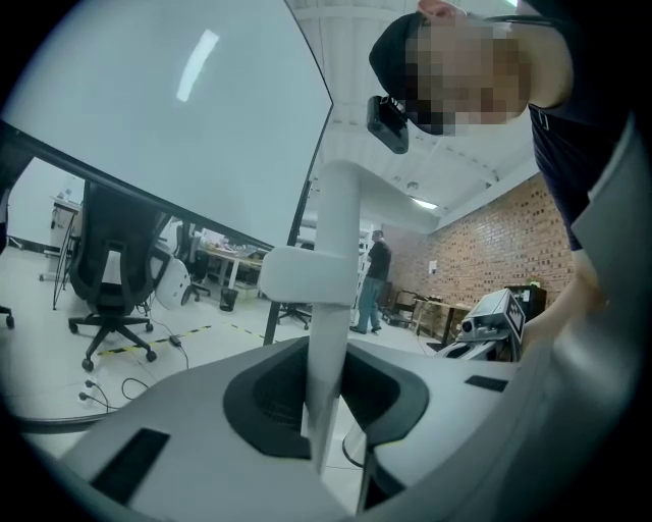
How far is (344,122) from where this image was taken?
181.4cm

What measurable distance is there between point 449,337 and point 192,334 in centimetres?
365.6

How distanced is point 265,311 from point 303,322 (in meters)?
0.644

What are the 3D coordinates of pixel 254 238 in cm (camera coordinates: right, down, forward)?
(-18.7, -4.9, 41.0)

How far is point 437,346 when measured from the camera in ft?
6.569

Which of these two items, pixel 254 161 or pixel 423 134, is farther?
pixel 423 134

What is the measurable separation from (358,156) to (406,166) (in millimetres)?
904

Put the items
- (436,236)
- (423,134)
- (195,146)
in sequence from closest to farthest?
1. (195,146)
2. (423,134)
3. (436,236)

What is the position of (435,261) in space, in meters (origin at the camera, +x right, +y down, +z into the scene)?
(2.759, 0.145, 3.201)

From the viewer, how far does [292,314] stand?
2.193 metres

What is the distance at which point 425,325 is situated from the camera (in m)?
2.784

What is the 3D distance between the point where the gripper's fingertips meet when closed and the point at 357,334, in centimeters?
246.0

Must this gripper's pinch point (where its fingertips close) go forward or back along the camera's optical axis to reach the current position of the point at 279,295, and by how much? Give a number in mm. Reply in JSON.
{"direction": "back", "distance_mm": 47}

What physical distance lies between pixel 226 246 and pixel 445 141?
4253 mm

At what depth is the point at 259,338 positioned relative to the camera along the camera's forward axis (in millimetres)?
1391

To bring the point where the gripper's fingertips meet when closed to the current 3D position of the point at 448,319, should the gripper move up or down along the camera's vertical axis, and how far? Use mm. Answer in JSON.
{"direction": "down", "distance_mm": 991}

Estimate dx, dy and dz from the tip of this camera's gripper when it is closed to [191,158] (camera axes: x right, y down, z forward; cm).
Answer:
(-25.5, -23.8, 10.0)

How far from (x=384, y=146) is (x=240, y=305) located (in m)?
3.431

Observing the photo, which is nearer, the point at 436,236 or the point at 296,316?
the point at 296,316

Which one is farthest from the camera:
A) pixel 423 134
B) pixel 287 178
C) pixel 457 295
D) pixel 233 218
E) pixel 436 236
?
pixel 436 236

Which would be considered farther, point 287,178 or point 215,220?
point 287,178

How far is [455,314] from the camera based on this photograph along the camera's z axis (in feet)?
7.036

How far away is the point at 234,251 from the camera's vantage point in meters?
2.468

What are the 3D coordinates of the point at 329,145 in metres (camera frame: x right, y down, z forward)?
(0.150, -1.913, 2.328)

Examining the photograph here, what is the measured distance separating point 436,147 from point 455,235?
1.958 meters

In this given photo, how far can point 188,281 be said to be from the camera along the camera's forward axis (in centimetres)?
92.4

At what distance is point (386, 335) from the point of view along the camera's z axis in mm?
2371
